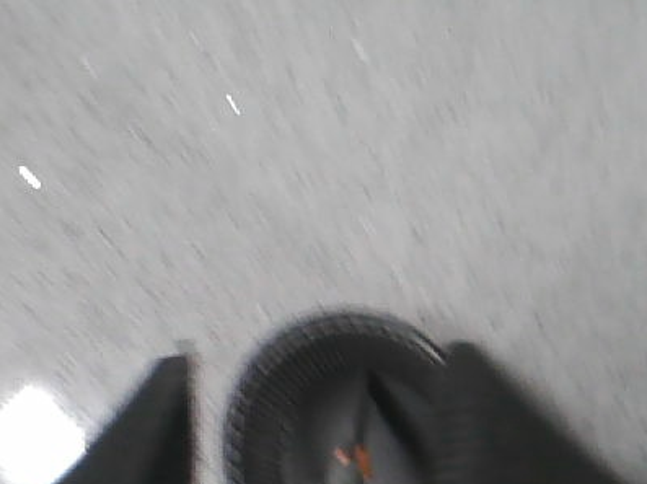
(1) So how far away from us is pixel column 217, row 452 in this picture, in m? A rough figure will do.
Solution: 0.37 meters
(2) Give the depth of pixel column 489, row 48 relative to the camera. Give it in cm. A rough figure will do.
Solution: 43 centimeters
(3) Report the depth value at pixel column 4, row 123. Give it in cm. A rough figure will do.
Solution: 45 centimeters
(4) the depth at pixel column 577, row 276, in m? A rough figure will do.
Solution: 0.38 meters
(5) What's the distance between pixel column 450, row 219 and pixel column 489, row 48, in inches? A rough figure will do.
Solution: 4 inches
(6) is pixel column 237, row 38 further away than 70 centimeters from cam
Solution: no
